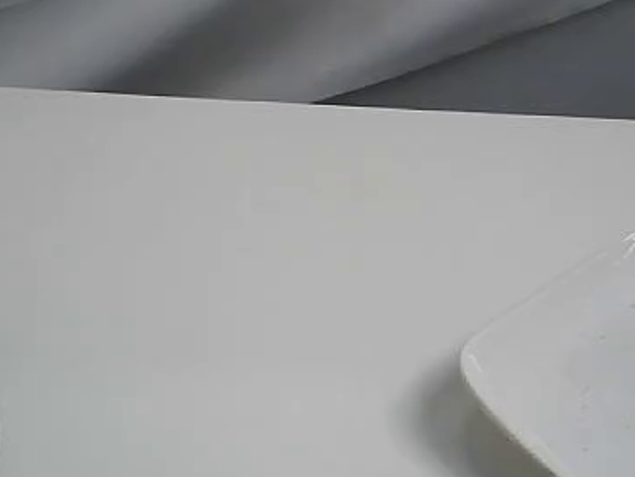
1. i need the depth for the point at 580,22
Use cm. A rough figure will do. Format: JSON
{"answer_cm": 73}
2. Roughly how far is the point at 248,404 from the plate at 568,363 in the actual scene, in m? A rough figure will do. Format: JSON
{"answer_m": 0.15}
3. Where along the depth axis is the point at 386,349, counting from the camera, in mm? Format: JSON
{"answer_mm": 410}
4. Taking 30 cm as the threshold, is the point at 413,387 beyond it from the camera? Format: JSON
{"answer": true}
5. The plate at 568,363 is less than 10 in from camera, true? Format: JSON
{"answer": false}
